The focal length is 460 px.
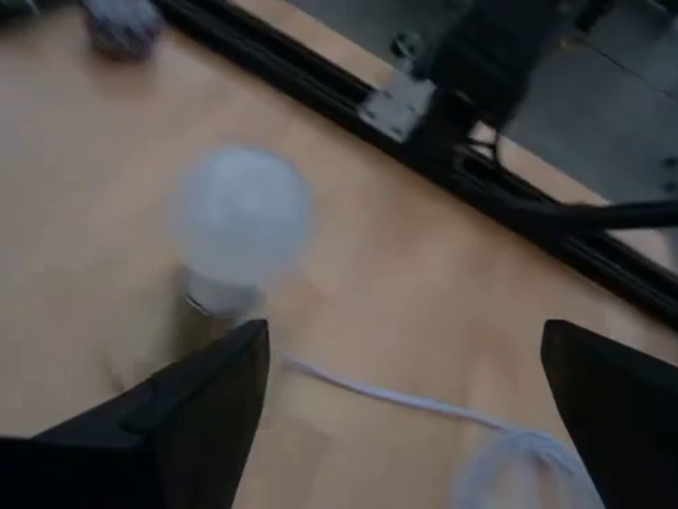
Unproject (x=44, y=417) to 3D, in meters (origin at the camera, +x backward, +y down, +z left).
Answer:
(-0.236, 0.082, 0.148)

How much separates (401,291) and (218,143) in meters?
0.214

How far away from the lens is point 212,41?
50.1 cm

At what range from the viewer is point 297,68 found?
507 mm

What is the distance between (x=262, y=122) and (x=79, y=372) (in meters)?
0.291

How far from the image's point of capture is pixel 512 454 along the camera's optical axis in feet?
1.024

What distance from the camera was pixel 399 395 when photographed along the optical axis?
1.014ft

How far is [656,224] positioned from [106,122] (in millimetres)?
514

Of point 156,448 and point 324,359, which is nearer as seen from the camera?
point 156,448

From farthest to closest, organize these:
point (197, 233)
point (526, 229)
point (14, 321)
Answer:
1. point (526, 229)
2. point (14, 321)
3. point (197, 233)

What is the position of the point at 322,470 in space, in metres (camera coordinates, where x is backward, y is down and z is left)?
(-0.264, 0.125, 0.009)

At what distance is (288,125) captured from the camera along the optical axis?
1.555 ft

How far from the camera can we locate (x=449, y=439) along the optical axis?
0.305m

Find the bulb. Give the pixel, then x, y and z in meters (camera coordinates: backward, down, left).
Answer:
(240, 212), at (-0.180, -0.016, 0.038)

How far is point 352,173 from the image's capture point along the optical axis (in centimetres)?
46.1

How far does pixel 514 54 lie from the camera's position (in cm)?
36.8

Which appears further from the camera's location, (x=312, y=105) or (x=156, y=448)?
(x=312, y=105)

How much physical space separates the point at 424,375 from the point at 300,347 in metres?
0.096
